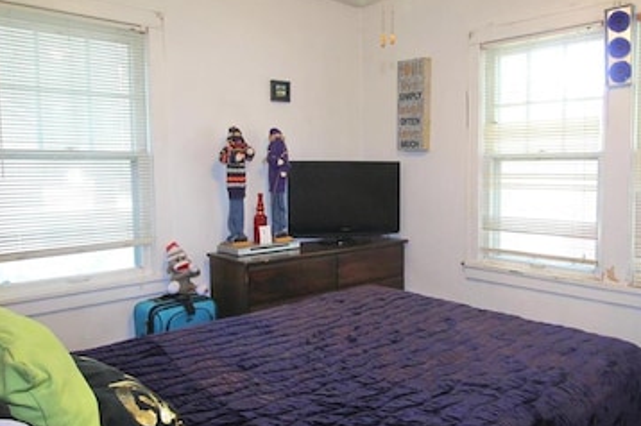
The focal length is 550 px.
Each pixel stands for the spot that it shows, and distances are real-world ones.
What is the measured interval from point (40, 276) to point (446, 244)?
2484mm

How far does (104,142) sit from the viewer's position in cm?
325

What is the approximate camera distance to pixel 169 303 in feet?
10.6

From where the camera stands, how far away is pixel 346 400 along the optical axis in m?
1.63

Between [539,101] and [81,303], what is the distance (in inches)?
114

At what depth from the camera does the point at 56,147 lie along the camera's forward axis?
3110 mm

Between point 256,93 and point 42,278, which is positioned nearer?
point 42,278

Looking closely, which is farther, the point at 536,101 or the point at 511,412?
the point at 536,101

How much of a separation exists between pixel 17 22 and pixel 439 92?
8.21 ft

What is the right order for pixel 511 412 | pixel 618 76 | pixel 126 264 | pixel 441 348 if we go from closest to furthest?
pixel 511 412 → pixel 441 348 → pixel 618 76 → pixel 126 264

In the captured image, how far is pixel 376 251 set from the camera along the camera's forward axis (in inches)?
153

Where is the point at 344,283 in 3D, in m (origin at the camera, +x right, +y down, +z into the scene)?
(0.18, 0.48, 3.72)

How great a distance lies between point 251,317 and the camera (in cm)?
246

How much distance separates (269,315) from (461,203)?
5.85 ft

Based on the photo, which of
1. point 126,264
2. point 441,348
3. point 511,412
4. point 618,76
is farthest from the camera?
point 126,264

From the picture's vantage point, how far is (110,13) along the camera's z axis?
3190mm

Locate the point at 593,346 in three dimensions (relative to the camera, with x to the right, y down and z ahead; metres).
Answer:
(1.02, 0.50, 1.93)

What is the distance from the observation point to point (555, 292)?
3176 millimetres

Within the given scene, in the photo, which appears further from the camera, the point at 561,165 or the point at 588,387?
the point at 561,165

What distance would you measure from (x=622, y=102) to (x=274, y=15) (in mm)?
2341

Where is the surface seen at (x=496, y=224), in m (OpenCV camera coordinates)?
(1.18, 0.08, 3.52)

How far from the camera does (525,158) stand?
10.9ft

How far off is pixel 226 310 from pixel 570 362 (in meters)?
2.22
